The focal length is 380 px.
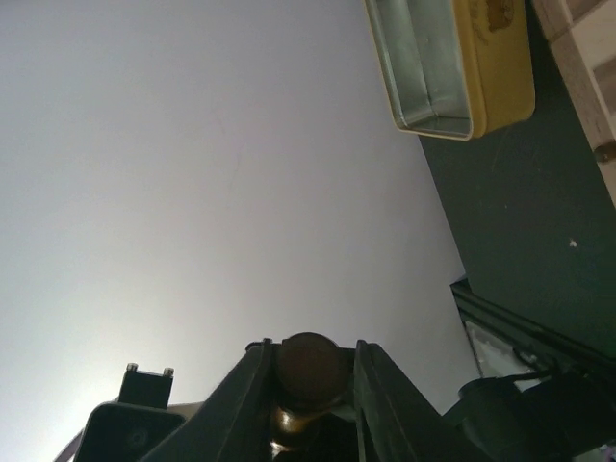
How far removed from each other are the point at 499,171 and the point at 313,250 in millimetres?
325

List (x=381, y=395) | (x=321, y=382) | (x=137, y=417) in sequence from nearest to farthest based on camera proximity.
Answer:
1. (x=381, y=395)
2. (x=321, y=382)
3. (x=137, y=417)

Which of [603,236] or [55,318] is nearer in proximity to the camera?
[603,236]

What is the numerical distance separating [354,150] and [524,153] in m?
0.318

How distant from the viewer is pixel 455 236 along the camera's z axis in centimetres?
56.8

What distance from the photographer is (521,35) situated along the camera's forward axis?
0.289 m

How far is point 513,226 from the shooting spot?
1.340 feet

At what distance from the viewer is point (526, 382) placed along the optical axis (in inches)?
16.85

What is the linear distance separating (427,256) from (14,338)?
712mm

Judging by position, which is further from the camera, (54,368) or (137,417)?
(54,368)

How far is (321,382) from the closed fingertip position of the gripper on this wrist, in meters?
0.010

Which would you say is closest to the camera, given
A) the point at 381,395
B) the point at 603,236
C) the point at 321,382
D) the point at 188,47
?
the point at 381,395

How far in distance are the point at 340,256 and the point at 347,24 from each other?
0.388 metres

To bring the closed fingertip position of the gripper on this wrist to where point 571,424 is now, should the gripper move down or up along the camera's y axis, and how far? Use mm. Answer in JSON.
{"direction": "down", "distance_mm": 135}

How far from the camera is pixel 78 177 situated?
612 millimetres

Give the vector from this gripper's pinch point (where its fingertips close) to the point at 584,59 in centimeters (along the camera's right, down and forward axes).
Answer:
(16.6, -13.7, 12.8)

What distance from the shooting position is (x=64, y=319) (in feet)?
2.048

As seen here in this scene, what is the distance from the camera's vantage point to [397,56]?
1.492 feet

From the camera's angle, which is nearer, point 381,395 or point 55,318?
point 381,395

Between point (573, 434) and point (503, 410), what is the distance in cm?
5.8

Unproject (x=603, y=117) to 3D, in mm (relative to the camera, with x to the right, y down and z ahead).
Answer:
(182, -70, 227)

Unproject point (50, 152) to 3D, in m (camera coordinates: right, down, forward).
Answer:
(-0.413, -0.130, 0.607)

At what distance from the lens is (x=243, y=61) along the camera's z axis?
616 millimetres

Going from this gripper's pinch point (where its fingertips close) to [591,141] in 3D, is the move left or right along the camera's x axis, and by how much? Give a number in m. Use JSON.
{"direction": "right", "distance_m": 0.184}

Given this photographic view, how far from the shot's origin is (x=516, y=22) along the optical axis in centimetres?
28.6

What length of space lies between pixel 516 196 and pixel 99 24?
0.660 metres

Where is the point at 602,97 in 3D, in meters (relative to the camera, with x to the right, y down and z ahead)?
(0.178, -0.080, 0.223)
